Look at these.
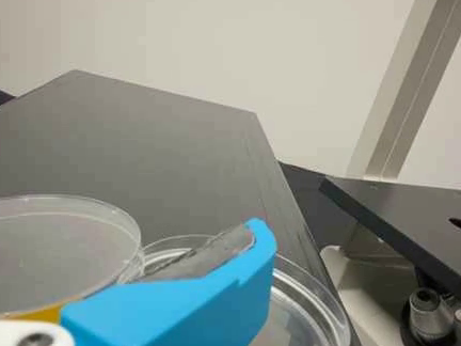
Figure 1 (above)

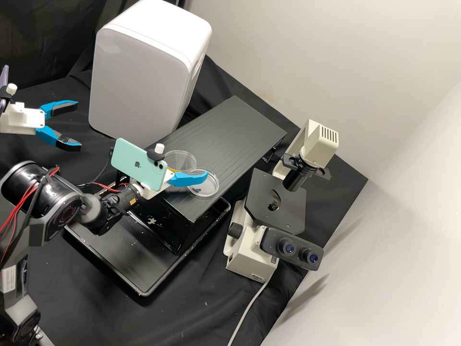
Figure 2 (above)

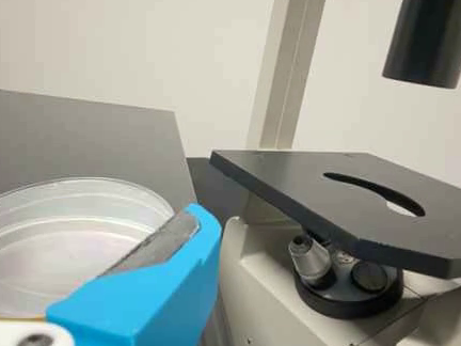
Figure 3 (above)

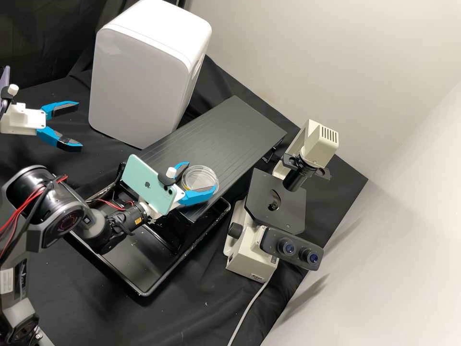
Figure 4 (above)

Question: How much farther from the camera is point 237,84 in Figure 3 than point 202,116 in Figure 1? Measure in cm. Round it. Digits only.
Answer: 52

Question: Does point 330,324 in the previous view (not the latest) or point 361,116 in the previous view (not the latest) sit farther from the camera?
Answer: point 361,116 in the previous view (not the latest)

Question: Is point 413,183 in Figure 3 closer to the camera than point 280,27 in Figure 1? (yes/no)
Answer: yes

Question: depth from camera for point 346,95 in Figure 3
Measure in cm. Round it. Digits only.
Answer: 108

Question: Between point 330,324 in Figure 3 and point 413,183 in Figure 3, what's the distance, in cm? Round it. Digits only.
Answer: 14

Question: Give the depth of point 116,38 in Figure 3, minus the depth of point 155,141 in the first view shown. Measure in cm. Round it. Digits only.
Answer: 58

